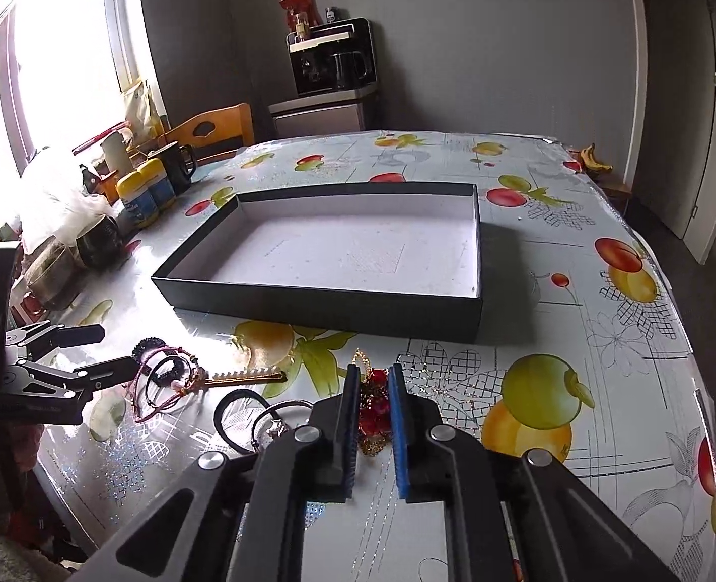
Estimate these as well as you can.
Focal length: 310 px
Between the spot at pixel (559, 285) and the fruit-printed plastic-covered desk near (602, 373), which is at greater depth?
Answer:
The spot at pixel (559, 285), by depth.
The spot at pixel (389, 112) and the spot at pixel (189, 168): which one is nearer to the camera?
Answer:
The spot at pixel (189, 168) is closer.
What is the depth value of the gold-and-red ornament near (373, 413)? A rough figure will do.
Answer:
I'd estimate 116 millimeters.
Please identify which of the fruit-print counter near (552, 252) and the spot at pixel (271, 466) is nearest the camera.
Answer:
I'd say the spot at pixel (271, 466).
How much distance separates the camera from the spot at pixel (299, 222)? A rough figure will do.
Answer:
Close to 353 millimeters.
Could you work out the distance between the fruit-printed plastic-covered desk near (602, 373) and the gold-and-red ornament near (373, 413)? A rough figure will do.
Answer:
Around 160 millimeters, point to point.
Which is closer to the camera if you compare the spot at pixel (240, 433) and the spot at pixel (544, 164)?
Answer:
The spot at pixel (240, 433), it seems.
